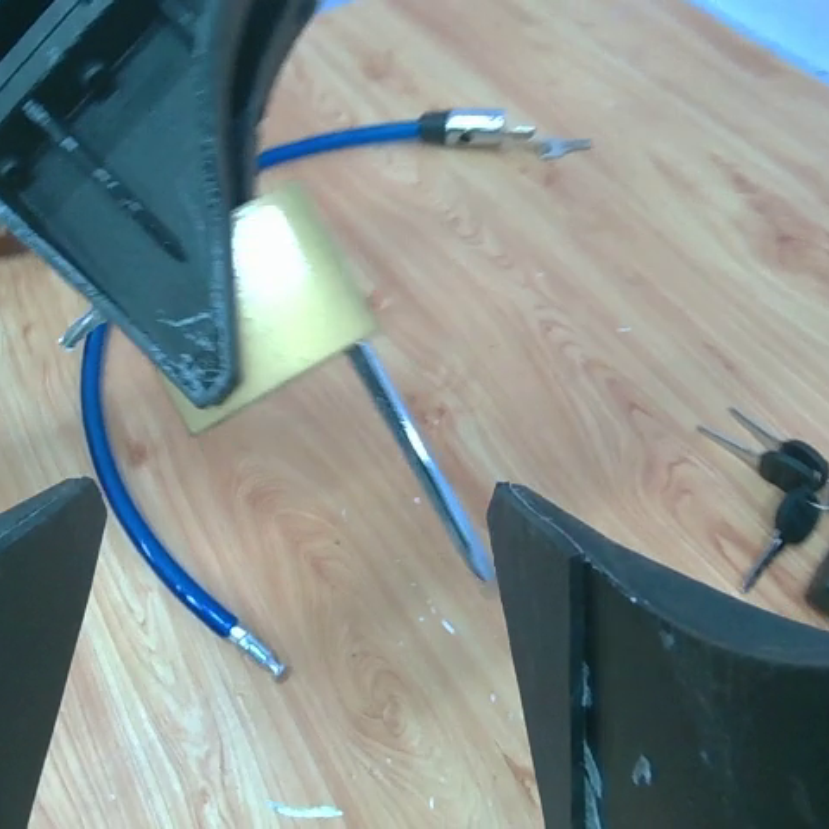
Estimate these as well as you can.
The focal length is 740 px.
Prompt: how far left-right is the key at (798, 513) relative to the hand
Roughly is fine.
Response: 0.24 m to the right to line up with the key at (798, 513).

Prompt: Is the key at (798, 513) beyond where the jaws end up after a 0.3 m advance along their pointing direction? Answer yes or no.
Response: No

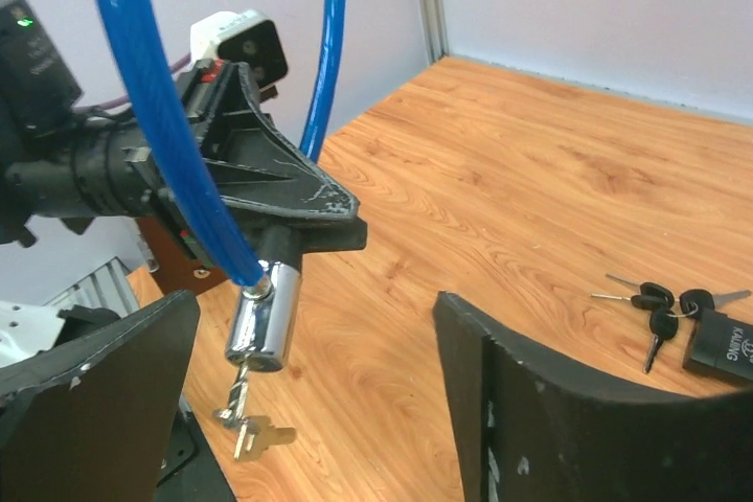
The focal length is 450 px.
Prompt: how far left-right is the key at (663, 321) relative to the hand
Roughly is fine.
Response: 0.30 m to the right to line up with the key at (663, 321).

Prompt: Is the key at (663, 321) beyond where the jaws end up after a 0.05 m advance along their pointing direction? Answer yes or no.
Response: Yes

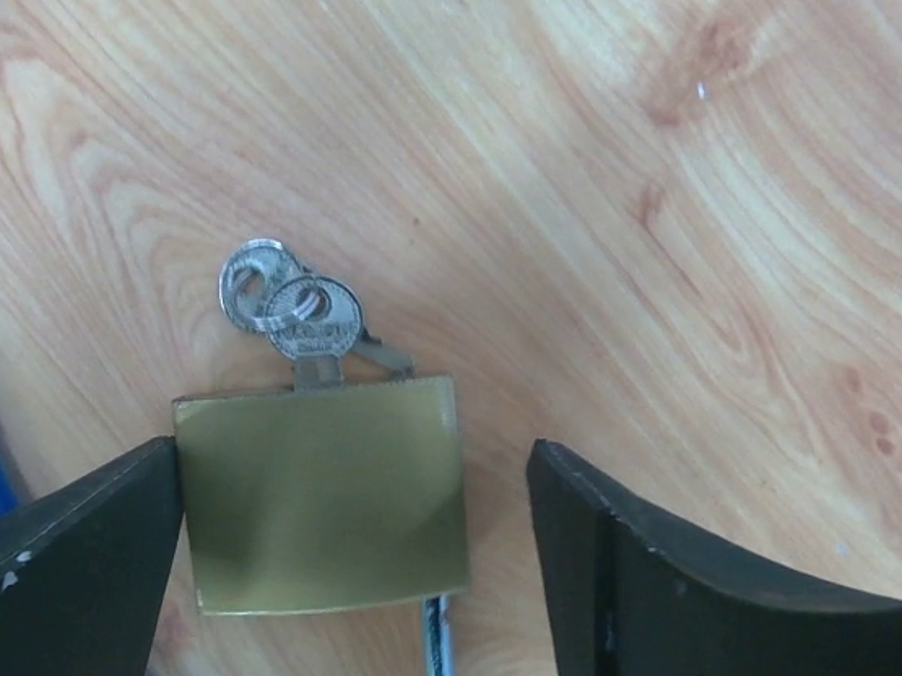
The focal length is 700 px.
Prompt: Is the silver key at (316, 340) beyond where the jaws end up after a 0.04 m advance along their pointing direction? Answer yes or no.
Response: No

